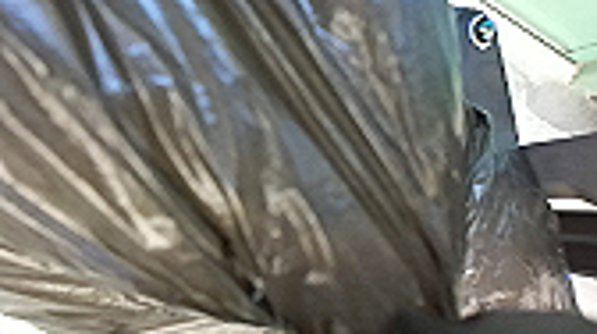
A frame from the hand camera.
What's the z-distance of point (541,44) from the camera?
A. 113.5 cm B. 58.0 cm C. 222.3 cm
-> A. 113.5 cm
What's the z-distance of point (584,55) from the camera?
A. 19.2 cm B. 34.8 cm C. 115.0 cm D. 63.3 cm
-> C. 115.0 cm
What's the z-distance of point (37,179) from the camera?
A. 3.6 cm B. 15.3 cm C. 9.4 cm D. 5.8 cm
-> C. 9.4 cm
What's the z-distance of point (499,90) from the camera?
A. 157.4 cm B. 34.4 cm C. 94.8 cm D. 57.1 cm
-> D. 57.1 cm
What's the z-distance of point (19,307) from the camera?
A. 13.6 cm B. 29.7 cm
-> A. 13.6 cm
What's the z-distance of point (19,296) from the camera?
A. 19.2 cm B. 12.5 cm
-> B. 12.5 cm
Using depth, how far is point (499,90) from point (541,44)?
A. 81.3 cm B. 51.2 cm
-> A. 81.3 cm
